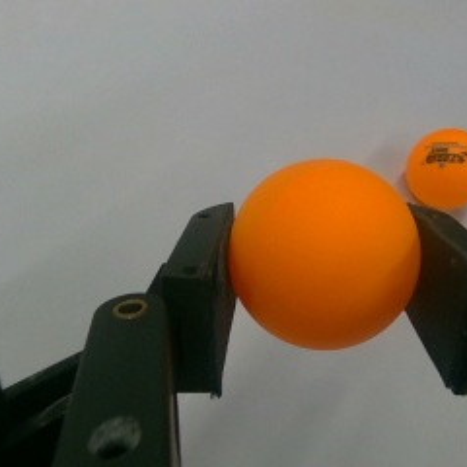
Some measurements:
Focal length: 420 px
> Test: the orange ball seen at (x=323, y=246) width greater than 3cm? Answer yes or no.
yes
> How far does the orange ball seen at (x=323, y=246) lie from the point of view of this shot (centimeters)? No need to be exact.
8cm
